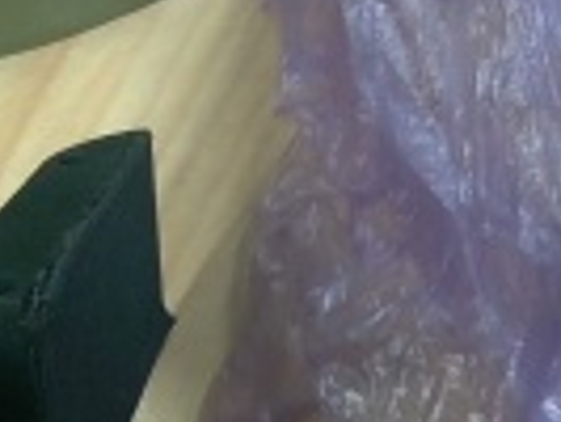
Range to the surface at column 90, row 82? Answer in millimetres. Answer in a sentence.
From where the picture was taken, the surface at column 90, row 82 is about 127 mm away.
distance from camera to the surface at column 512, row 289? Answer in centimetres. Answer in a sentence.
In camera coordinates, the surface at column 512, row 289 has a depth of 9.2 cm.
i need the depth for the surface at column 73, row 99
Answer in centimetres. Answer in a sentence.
The camera is separated from the surface at column 73, row 99 by 12.6 cm.
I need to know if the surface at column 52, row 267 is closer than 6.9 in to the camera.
Yes.
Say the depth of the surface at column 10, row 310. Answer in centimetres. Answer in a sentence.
The surface at column 10, row 310 is at a depth of 6.7 cm.
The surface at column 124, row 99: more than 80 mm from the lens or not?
Yes.
